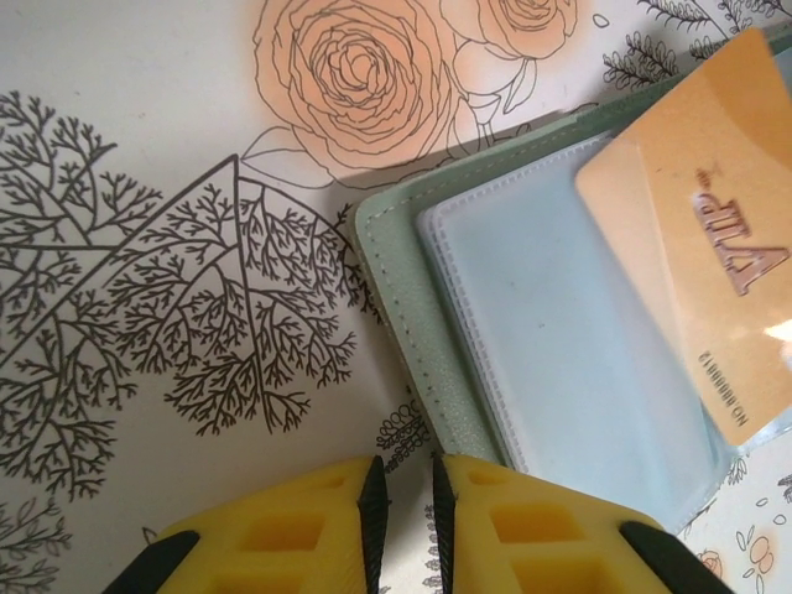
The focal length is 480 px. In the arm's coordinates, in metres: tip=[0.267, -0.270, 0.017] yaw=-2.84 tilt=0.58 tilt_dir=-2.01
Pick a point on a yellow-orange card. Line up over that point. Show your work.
Yellow-orange card: pixel (686, 194)
Going straight down, the gripper lands at: (403, 469)
Error right in the picture ≈ 0.062 m
Error up in the picture ≈ 0.055 m
Picture right, in the arm's axes = (cos(yaw), sin(yaw)) = (cos(-2.84), sin(-2.84)) = (-0.955, -0.297)
Picture up, in the arm's axes = (-sin(yaw), cos(yaw)) = (0.297, -0.955)
Move = error right · picture right + error up · picture up = 0.062 · (-0.955, -0.297) + 0.055 · (0.297, -0.955) = (-0.043, -0.071) m
Goal = tip + move = (0.267, -0.270) + (-0.043, -0.071) = (0.224, -0.341) m
Length of the move = √((-0.043)² + (-0.071)²) = 0.083 m
Lined up to begin with (within 0.02 m)? 0.083 ≥ 0.02, so no
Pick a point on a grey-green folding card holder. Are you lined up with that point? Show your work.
Grey-green folding card holder: pixel (411, 293)
Going straight down, the gripper lands at: (403, 469)
Error right in the picture ≈ -0.001 m
Error up in the picture ≈ 0.035 m
Picture right, in the arm's axes = (cos(yaw), sin(yaw)) = (cos(-2.84), sin(-2.84)) = (-0.955, -0.297)
Picture up, in the arm's axes = (-sin(yaw), cos(yaw)) = (0.297, -0.955)
Move = error right · picture right + error up · picture up = -0.001 · (-0.955, -0.297) + 0.035 · (0.297, -0.955) = (0.011, -0.033) m
Goal = tip + move = (0.267, -0.270) + (0.011, -0.033) = (0.278, -0.303) m
Length of the move = √(0.011² + (-0.033)²) = 0.035 m
Lined up (within 0.02 m)? 0.035 ≥ 0.02, so no
